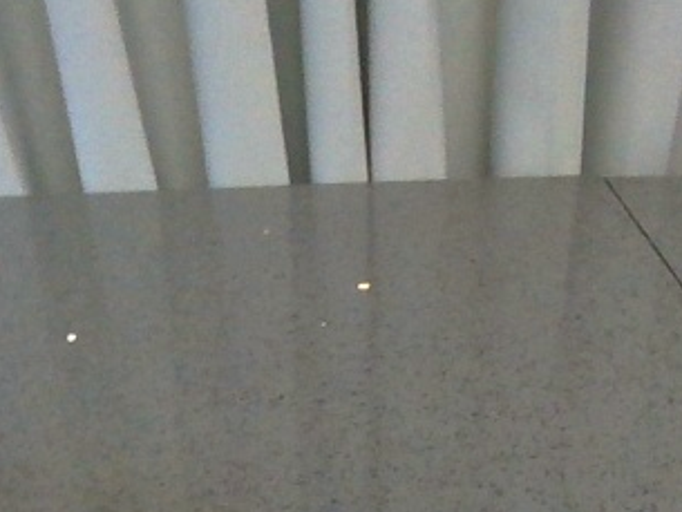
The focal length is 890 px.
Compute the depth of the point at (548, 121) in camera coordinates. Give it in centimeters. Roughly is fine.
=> 72 centimeters
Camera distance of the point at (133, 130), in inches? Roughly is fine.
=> 29 inches
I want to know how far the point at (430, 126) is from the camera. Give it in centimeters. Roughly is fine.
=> 72 centimeters
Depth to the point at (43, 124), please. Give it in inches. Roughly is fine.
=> 30 inches
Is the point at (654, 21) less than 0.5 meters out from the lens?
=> no
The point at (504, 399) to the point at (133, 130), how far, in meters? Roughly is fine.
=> 0.42 meters
